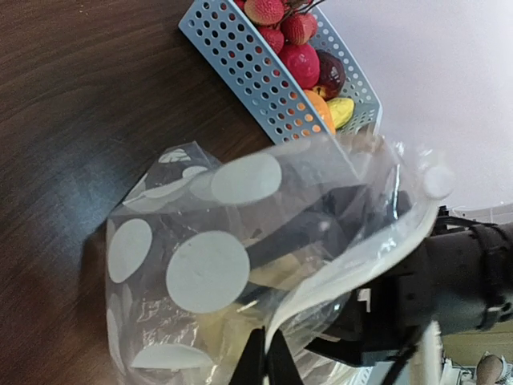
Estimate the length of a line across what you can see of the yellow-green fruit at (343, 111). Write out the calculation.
Physical span: about 4.1 cm
Edge pixels: (338, 97), (347, 122)
Apparent span = sqrt((347 - 338)^2 + (122 - 97)^2) = 27 px
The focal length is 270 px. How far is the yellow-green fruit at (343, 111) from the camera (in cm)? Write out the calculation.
Depth = focal length * physical span / apparent span = 270 * 4.1 / 27 = 41.0 cm
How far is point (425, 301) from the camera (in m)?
0.10
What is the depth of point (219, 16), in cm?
22.8
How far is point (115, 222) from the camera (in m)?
0.18
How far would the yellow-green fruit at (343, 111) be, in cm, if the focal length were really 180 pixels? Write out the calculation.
Depth = focal length * physical span / apparent span = 180 * 4.1 / 27 = 27.3 cm
